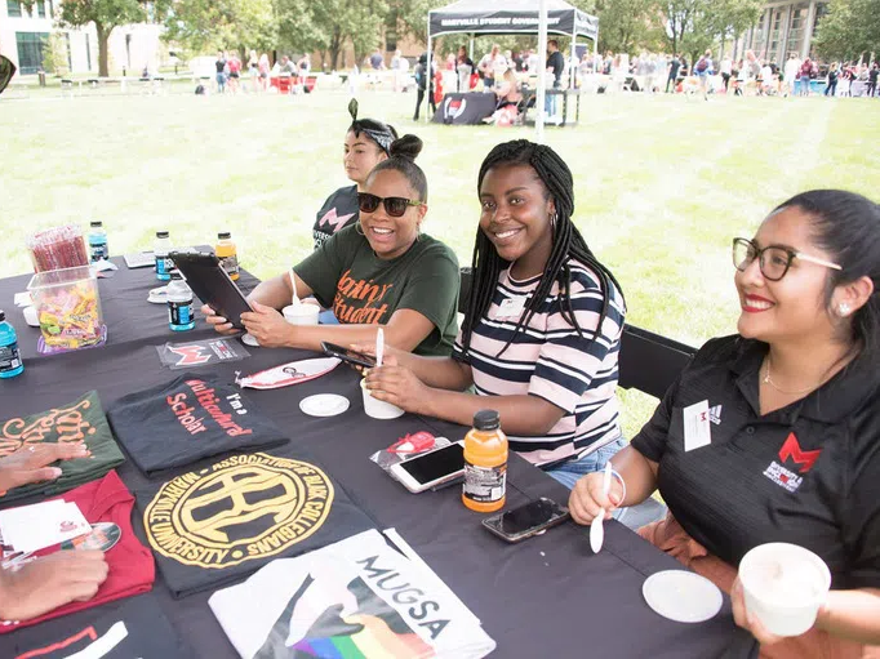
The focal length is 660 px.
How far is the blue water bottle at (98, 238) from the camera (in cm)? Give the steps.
Opposite edges: (95, 220), (100, 260)
Actual size ≈ 22.4 cm
Size in pixels = √((100 − 95)² + (260 − 220)²) = 40 px
Distance = focal length × actual size / size in pixels = 660 × 22.4 / 40 = 369.6 cm
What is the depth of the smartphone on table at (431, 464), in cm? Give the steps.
Opposite edges: (390, 475), (464, 449)
Actual size ≈ 18.1 cm
Size in pixels = √((464 − 390)² + (475 − 449)²) = 78 px
Distance = focal length × actual size / size in pixels = 660 × 18.1 / 78 = 153.2 cm
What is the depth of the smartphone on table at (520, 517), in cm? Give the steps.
Opposite edges: (491, 534), (565, 507)
Actual size ≈ 16.3 cm
Size in pixels = √((565 − 491)² + (534 − 507)²) = 79 px
Distance = focal length × actual size / size in pixels = 660 × 16.3 / 79 = 136.2 cm
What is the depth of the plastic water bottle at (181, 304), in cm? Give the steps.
Opposite edges: (178, 270), (182, 332)
Actual size ≈ 24.9 cm
Size in pixels = √((182 − 178)² + (332 − 270)²) = 62 px
Distance = focal length × actual size / size in pixels = 660 × 24.9 / 62 = 265.1 cm
